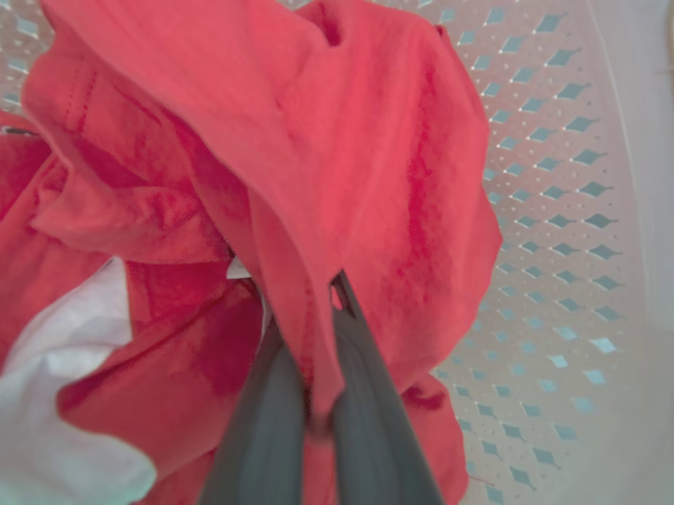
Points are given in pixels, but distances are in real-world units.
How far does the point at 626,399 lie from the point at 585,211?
7.2cm

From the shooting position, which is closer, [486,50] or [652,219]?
[652,219]

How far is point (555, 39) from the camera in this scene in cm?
11.8

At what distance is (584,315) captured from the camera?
0.478 ft

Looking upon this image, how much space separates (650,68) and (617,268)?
0.070 metres

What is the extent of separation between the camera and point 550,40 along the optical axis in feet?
0.392

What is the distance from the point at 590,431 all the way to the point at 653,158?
0.101m

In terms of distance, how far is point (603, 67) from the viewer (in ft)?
0.364

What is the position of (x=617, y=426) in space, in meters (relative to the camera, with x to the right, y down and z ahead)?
(0.102, 0.064, 0.125)

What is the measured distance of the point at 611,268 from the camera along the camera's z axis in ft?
0.435

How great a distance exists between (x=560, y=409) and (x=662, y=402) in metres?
0.035

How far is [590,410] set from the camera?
13.4 cm

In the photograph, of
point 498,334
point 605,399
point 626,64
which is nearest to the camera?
point 626,64

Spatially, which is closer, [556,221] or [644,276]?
[644,276]

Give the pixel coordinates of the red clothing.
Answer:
(312,126)

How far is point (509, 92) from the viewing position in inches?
5.66

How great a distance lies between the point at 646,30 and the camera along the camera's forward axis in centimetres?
9.6

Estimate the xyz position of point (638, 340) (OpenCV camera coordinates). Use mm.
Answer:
(112, 33, 127)
